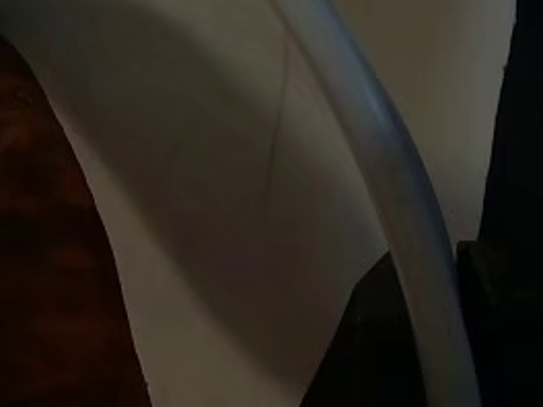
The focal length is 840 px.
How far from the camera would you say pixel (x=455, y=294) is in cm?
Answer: 7.2 centimetres.
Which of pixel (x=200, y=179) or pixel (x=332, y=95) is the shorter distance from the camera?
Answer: Pixel (x=332, y=95).
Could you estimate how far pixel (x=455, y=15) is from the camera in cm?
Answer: 56.6 centimetres.
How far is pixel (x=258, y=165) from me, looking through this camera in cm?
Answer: 13.0 centimetres.
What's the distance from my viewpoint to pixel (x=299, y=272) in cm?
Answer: 13.2 centimetres.
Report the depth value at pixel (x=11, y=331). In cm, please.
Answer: 11.8 centimetres.
